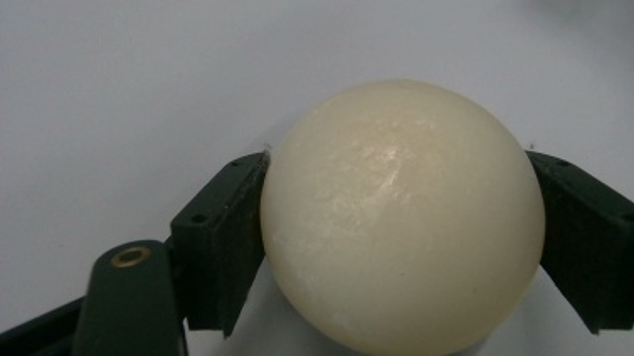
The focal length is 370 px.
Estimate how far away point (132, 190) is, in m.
0.115
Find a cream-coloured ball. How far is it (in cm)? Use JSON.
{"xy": [402, 210], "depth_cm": 6.9}
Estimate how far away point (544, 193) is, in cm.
8.5
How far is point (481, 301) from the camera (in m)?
0.068
